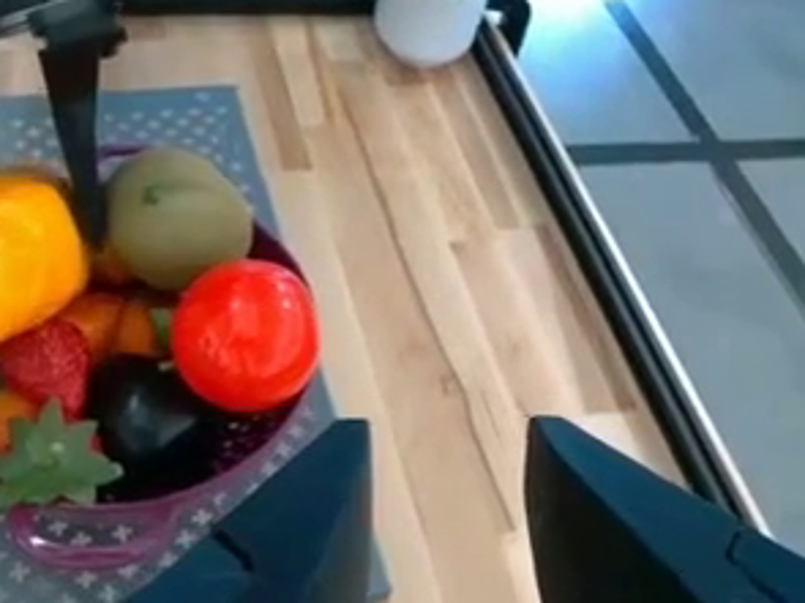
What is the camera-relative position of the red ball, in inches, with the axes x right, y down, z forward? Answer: [-1.9, 0.3, 12.0]
